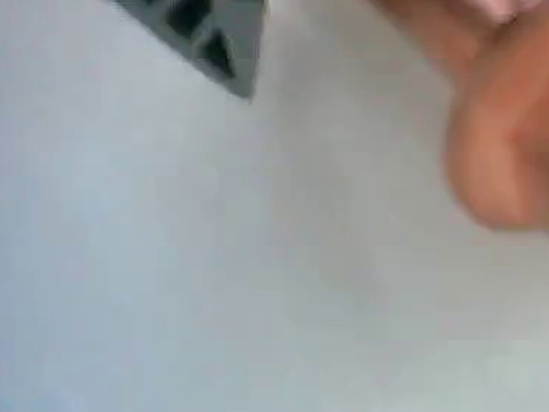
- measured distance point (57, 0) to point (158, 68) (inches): 0.8
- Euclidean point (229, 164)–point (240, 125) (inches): 0.3
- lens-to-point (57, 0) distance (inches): 4.6
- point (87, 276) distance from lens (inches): 5.2
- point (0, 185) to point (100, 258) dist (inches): 0.9
